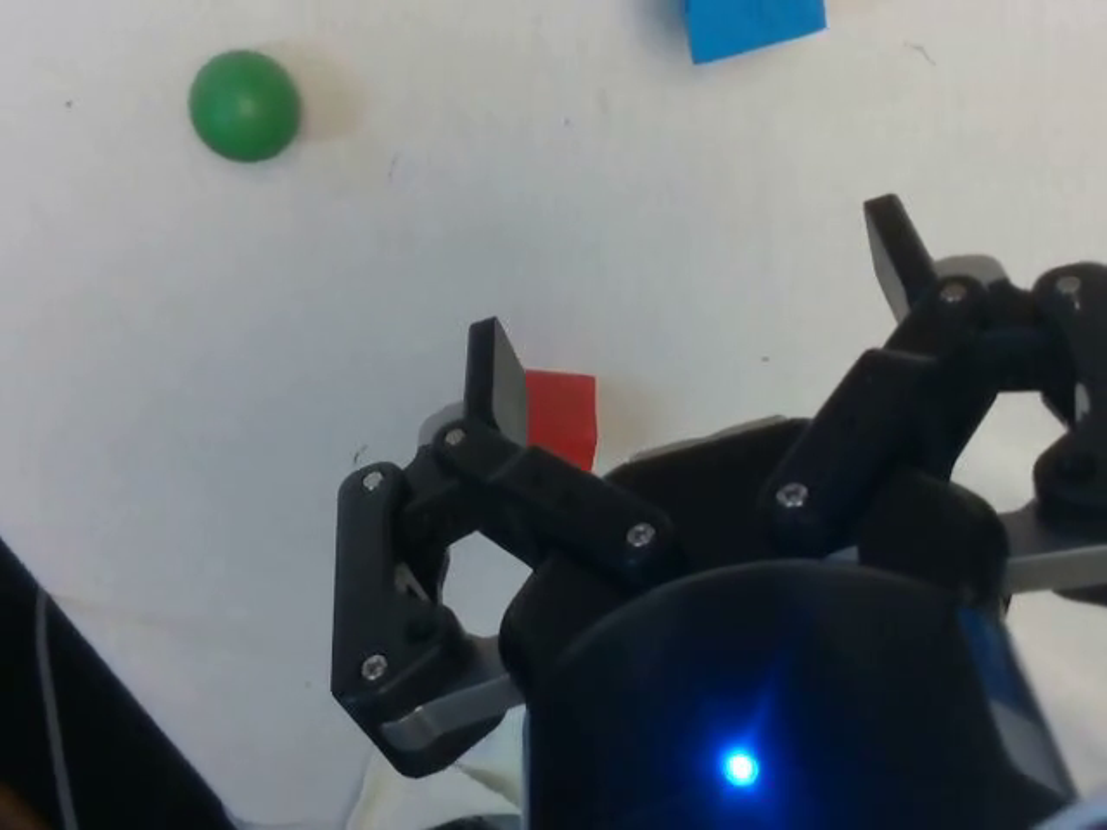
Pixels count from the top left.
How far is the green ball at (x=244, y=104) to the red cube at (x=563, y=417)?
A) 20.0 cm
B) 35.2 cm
A) 20.0 cm
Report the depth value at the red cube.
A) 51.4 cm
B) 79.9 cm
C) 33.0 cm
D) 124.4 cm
A) 51.4 cm
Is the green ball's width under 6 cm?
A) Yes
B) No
A) Yes
